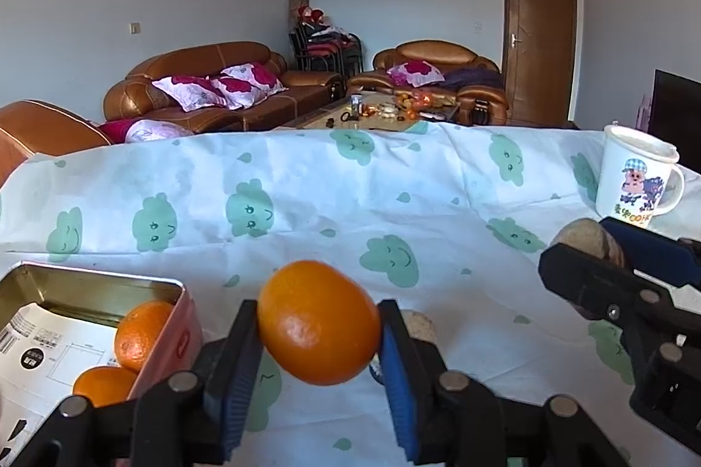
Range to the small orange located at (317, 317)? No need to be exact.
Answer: 10 cm
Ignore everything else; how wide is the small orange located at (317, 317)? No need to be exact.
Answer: 4 cm
